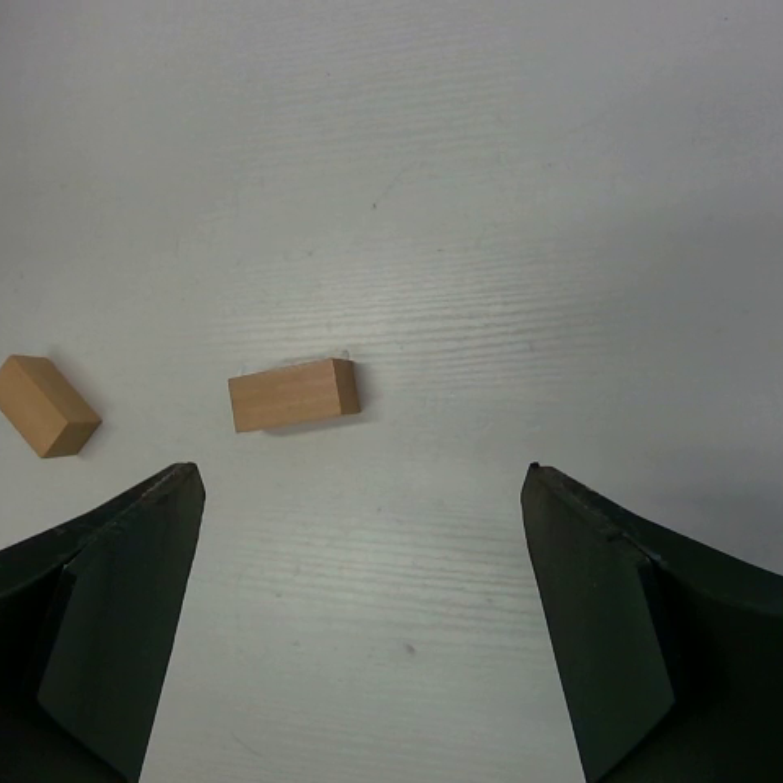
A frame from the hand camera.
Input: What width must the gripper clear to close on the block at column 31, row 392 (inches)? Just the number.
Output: 1.2
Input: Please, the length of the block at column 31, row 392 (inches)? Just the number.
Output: 2.2
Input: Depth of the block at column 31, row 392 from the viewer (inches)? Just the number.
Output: 12.3
